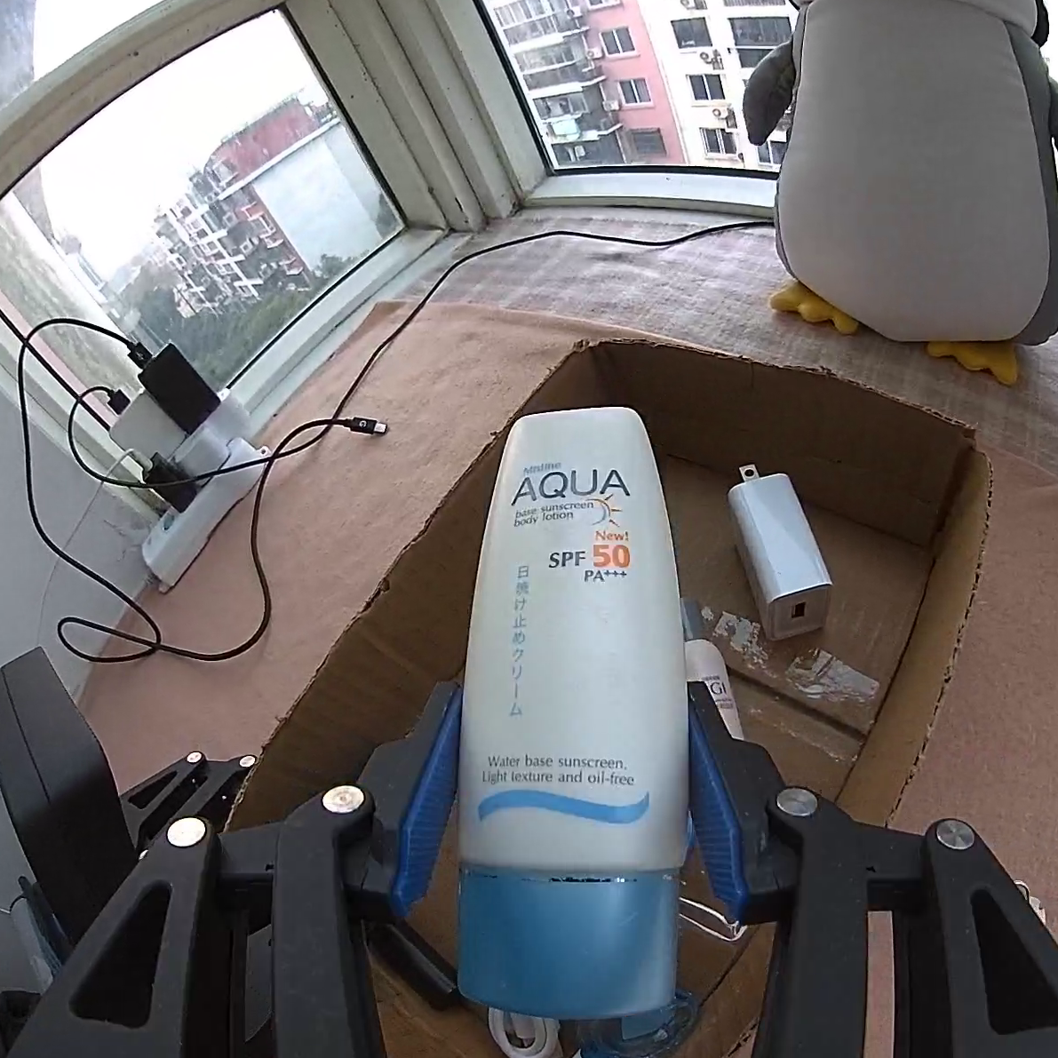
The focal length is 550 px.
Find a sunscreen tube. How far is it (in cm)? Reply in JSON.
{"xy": [573, 765], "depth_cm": 9.1}
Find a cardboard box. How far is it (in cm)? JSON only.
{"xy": [894, 484], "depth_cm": 17.7}
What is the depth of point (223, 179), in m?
0.325
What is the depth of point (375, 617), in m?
0.186
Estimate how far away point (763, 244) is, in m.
0.335
